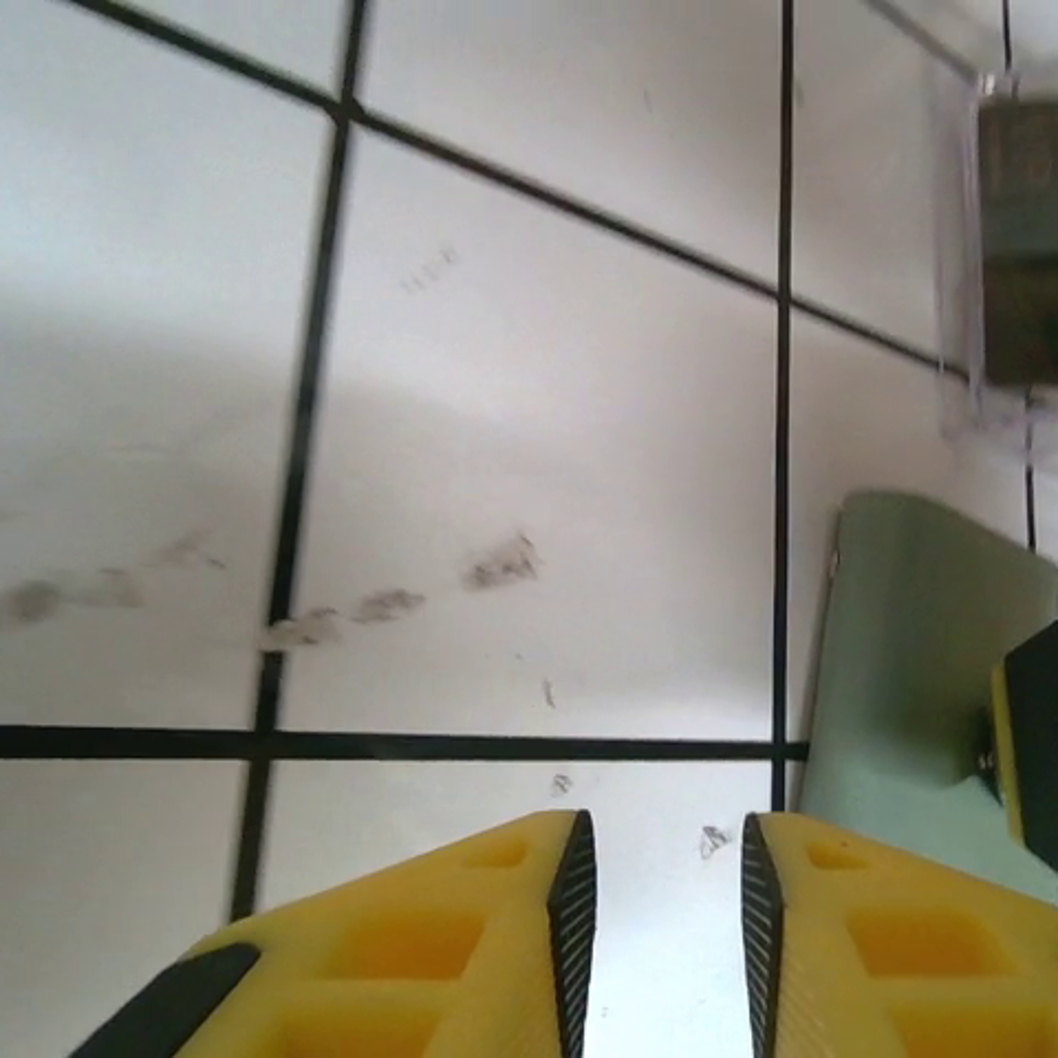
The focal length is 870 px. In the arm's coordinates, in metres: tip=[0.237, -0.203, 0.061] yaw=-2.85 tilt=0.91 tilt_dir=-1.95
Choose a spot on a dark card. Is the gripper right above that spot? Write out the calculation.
Dark card: at (1050, 245)
Where the gripper would land: (454, 809)
Gap right in the image ≈ 0.145 m
Gap up in the image ≈ 0.135 m
Image right, in the arm's axes = (cos(yaw), sin(yaw)) = (cos(-2.85), sin(-2.85)) = (-0.958, -0.287)
Image up, in the arm's axes = (-sin(yaw), cos(yaw)) = (0.287, -0.958)
Move = gap right × image right + gap up × image up = 0.145 × (-0.958, -0.287) + 0.135 × (0.287, -0.958) = (-0.100, -0.171) m
Goal = tip + move = (0.237, -0.203) + (-0.100, -0.171) = (0.137, -0.374) m
Distance to move = √((-0.100)² + (-0.171)²) = 0.198 m
Lined up (within 0.02 m)? 0.198 ≥ 0.02, so no
